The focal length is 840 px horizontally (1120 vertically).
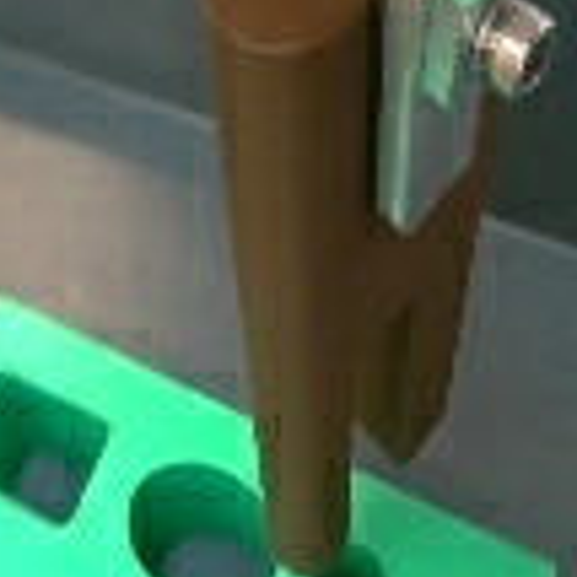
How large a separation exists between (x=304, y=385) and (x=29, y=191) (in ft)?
0.99

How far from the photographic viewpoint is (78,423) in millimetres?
326

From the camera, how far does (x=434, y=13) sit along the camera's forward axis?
11.0 centimetres

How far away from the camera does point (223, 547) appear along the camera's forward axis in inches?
13.23

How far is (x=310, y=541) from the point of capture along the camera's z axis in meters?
0.21

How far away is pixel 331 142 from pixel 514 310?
0.28 metres

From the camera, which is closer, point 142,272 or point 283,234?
point 283,234

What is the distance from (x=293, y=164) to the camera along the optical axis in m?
0.12

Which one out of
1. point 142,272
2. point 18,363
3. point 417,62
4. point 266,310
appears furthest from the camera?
point 142,272

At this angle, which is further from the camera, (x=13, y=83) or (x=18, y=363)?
(x=13, y=83)

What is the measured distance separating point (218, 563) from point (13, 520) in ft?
0.26

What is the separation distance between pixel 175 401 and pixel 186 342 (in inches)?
2.82

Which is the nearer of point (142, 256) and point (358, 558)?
point (358, 558)

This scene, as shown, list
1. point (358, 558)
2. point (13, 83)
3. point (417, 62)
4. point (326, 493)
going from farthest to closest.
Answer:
point (13, 83) > point (358, 558) > point (326, 493) > point (417, 62)

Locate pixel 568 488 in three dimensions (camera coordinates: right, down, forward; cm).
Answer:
(11.7, 6.2, 34.7)

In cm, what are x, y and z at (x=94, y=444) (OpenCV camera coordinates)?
(-7.6, 4.6, 33.3)

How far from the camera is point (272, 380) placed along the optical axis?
0.17 meters

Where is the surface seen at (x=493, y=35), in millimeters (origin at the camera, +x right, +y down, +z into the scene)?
(27, -25, 110)

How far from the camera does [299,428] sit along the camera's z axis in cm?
17.5

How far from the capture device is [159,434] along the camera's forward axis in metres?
0.31

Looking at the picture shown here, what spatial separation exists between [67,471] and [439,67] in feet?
0.91

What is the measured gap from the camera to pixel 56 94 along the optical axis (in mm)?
460

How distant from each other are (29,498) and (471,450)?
0.19 meters
